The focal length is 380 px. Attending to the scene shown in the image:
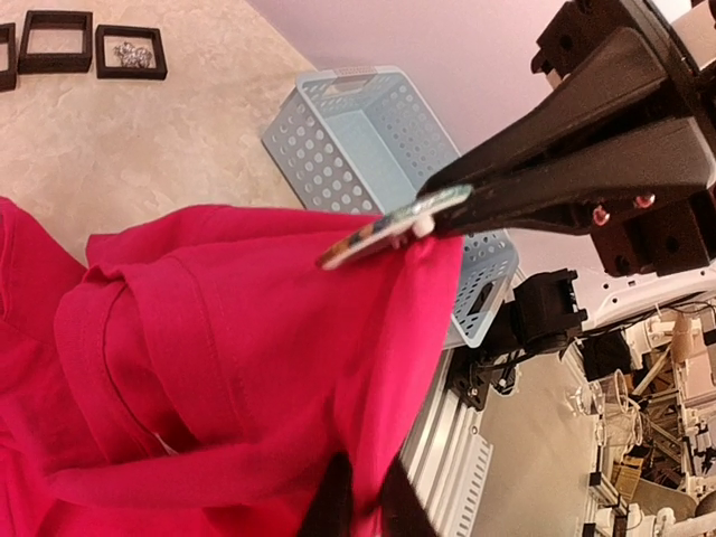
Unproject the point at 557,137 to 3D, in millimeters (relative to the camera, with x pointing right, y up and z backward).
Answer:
(47, 30, -79)

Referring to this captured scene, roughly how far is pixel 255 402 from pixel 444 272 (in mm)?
62

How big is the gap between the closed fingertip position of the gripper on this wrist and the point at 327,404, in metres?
0.019

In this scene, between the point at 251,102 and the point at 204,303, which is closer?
the point at 204,303

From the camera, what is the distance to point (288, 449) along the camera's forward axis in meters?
0.093

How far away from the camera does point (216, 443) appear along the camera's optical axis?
0.105 m

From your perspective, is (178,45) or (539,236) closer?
(178,45)

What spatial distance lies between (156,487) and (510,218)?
0.454ft

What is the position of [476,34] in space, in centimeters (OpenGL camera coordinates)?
(15.5, 30.0, -43.1)

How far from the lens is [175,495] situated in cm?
10.4

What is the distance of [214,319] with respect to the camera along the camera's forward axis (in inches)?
4.16

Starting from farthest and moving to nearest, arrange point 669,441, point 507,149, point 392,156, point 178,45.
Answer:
point 669,441
point 392,156
point 178,45
point 507,149

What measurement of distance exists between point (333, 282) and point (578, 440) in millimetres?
752

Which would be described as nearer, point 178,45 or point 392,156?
point 178,45

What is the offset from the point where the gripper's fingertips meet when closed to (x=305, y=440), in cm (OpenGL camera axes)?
(-1.3, 0.8, 0.0)

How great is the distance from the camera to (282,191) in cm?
36.8

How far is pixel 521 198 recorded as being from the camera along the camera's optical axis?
80mm

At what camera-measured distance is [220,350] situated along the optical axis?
0.105 m

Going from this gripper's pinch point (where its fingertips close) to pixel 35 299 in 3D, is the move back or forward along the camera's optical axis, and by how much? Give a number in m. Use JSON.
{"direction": "forward", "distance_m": 0.085}

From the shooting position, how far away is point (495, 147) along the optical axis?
83 millimetres

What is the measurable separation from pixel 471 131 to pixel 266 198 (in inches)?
12.64

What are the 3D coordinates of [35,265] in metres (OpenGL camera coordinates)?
(-0.197, 0.000, -0.184)

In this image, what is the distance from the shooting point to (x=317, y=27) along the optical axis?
498 mm

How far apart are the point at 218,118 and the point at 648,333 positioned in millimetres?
1342

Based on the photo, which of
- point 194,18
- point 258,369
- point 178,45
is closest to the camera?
point 258,369

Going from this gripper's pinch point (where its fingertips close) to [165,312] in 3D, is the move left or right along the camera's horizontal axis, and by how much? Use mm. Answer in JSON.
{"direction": "left", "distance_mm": 58}

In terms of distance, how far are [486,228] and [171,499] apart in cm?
12.8
